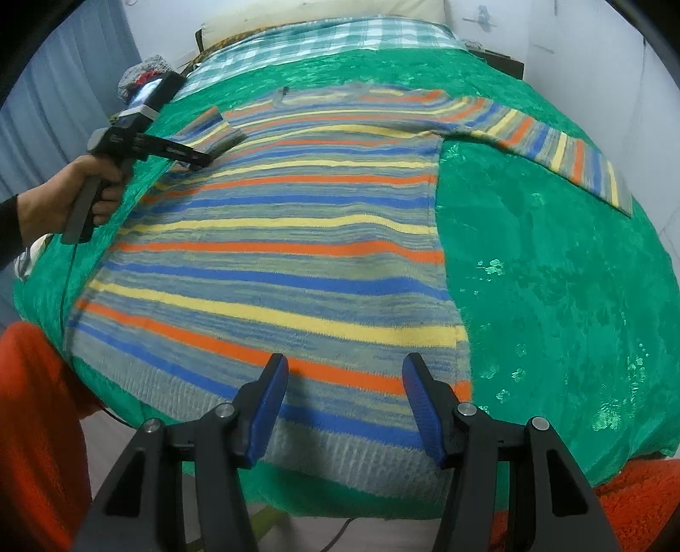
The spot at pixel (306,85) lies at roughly 41.3 centimetres from the camera.
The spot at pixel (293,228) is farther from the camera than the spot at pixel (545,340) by 7.2 centimetres.
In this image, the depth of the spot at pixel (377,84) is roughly 34.9 centimetres.
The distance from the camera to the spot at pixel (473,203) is 17.5 centimetres.
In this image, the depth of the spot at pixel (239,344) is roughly 14.3 centimetres.
